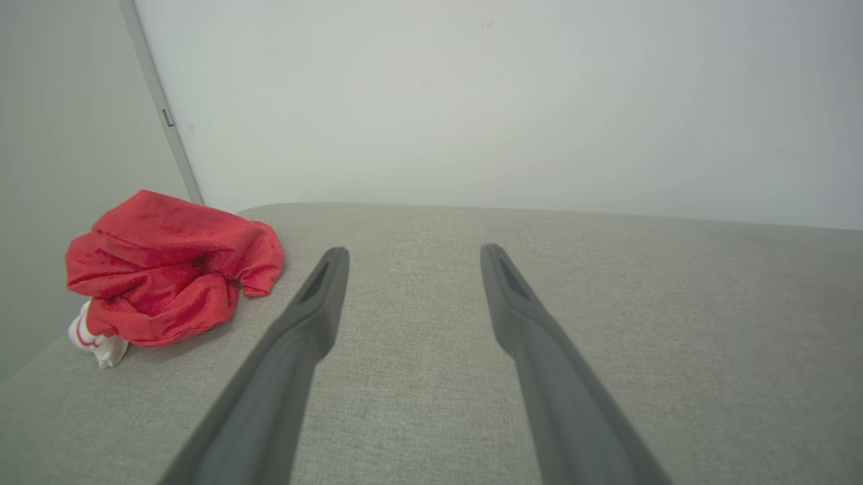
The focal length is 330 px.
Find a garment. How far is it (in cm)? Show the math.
Location: (169, 269)
Edge pixels: (137, 192), (191, 336)
Span in the image = sqrt((191 - 137)^2 + (336 - 192)^2) = 154 px
Actual span: about 12.4 cm
Depth = focal length * actual span / span in the image = 330 * 12.4 / 154 = 26.6 cm
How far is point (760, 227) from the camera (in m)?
0.430
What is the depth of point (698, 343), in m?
0.249
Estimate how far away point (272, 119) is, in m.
0.669
